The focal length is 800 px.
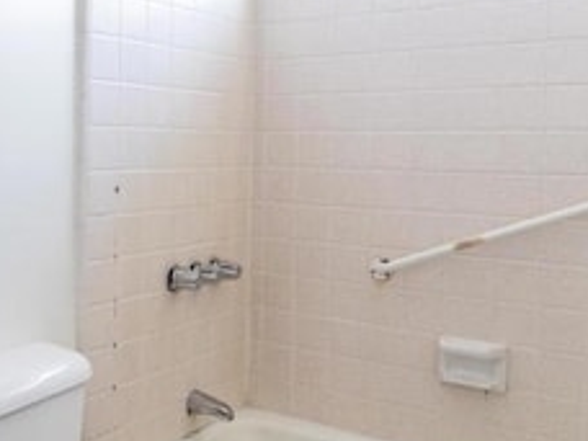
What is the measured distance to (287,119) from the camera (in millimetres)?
2500

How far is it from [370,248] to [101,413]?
909mm

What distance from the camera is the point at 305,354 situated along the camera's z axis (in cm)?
252

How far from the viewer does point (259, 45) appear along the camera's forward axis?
8.32ft

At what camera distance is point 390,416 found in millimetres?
2419

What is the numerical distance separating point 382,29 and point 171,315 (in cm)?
101

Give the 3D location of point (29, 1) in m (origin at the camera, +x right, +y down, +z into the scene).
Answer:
(-0.60, -0.50, 1.72)

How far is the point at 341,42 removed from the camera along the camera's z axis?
2.41m

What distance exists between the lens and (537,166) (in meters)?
2.21

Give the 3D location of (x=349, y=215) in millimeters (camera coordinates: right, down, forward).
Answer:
(144, -18, 2433)

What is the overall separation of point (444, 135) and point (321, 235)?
0.46 meters

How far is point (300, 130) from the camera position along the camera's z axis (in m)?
2.48

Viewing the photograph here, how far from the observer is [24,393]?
1.51 metres

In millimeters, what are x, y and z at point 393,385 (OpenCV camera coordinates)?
(258, 465, 2405)

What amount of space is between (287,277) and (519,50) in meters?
0.91

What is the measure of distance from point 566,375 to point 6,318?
1.41 meters

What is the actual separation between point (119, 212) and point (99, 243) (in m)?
0.11

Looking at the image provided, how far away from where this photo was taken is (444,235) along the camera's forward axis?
7.61ft
